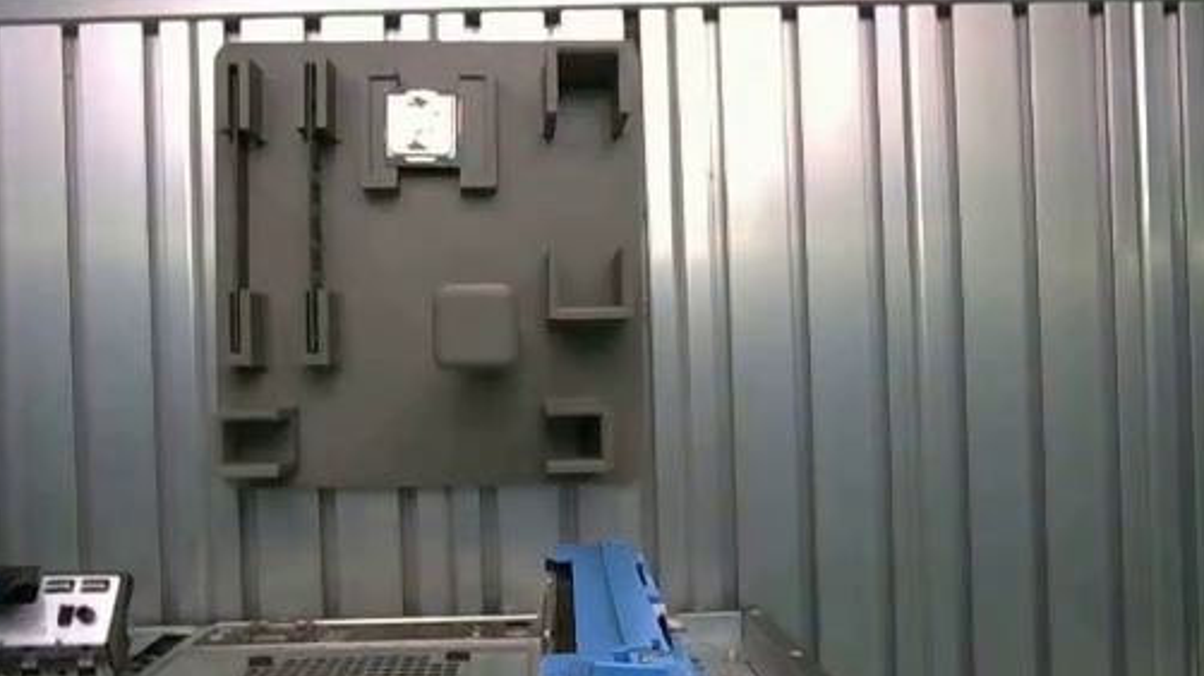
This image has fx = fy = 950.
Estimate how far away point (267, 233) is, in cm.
45.5
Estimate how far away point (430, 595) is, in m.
0.467
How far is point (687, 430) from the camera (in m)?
0.471
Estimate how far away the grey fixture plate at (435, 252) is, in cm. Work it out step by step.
True size ≈ 21.5 cm
Opposite edges: (427, 40), (434, 484)
Size in pixels = sqrt((434 - 427)^2 + (484 - 40)^2) = 444 px
Depth = focal length * true size / size in pixels = 950 * 21.5 / 444 = 46.0 cm
